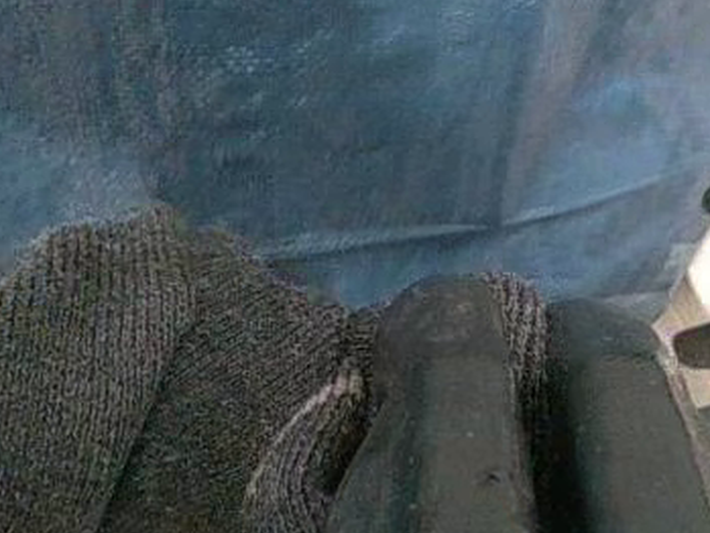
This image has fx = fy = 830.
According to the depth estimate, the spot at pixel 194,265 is 10.3 cm from the camera.
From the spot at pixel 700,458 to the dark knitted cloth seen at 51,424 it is 6.2 cm.
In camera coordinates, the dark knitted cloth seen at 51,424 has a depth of 8.7 cm.
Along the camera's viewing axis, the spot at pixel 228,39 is 26.2 cm out.
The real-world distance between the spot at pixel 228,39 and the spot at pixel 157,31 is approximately 2.2 cm.
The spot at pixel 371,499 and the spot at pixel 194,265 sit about 4.7 cm from each other.
